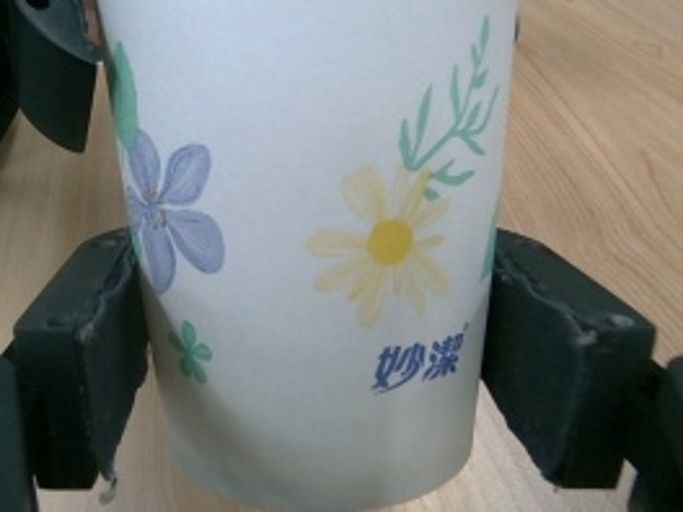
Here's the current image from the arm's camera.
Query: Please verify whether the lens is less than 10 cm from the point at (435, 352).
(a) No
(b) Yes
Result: (b) Yes
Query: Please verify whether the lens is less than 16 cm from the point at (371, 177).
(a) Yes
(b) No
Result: (a) Yes
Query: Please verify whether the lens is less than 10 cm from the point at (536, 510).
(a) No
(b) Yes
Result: (a) No
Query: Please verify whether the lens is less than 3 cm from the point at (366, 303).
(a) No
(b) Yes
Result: (a) No
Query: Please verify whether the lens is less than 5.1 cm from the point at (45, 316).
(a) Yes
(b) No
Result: (b) No
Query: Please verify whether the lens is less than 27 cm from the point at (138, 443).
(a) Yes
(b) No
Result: (a) Yes
